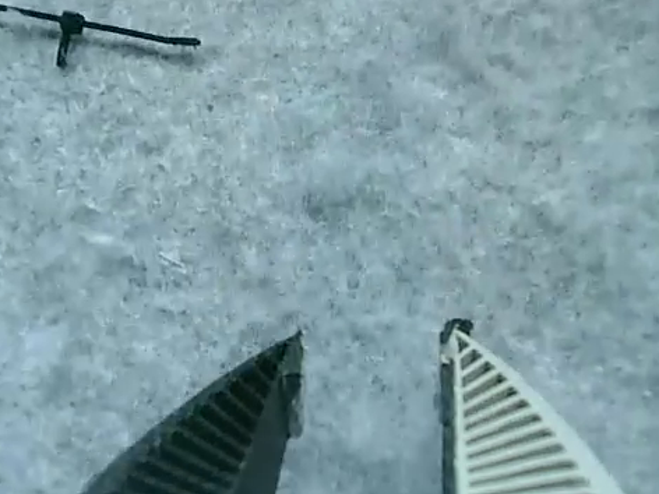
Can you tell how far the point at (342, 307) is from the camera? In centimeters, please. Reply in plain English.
From the viewpoint of this photo, the point at (342, 307) is 14.4 cm away.
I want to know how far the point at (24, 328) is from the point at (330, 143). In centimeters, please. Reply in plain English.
A straight line from the point at (24, 328) to the point at (330, 143) would be 8.6 cm long.
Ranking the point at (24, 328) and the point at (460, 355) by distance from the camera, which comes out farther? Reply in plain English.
From the camera's viewpoint, the farther of the point at (24, 328) and the point at (460, 355) is the point at (24, 328).
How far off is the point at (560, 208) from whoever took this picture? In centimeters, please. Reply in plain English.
The depth of the point at (560, 208) is 14.4 cm.
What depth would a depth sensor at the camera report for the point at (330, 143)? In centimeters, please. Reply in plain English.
The distance between the lens and the point at (330, 143) is 15.2 cm.
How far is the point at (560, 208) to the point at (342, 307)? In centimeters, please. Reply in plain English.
The point at (560, 208) and the point at (342, 307) sit about 5.4 cm from each other.
